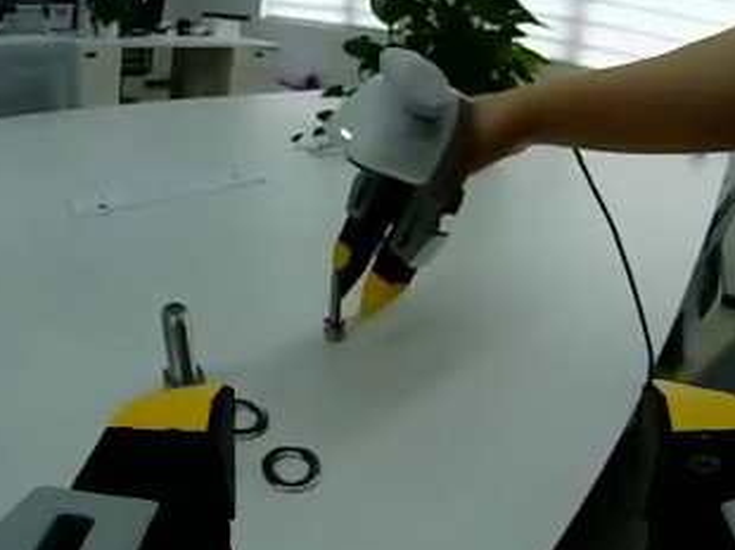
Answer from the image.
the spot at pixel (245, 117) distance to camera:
43.2 in
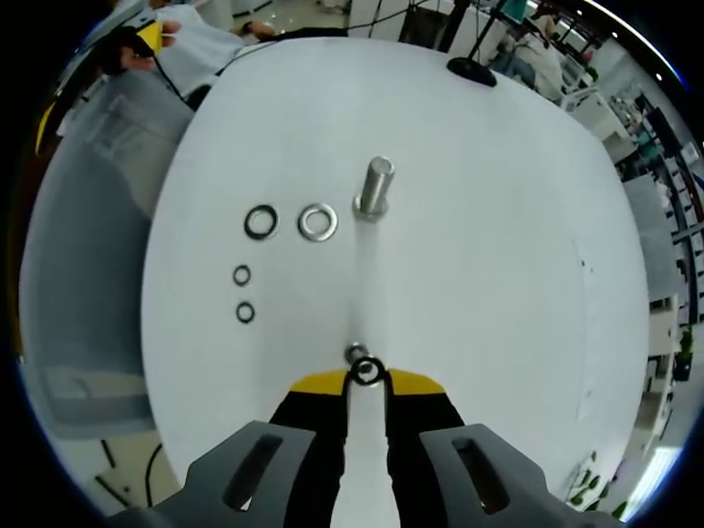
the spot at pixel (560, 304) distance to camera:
8.6 in
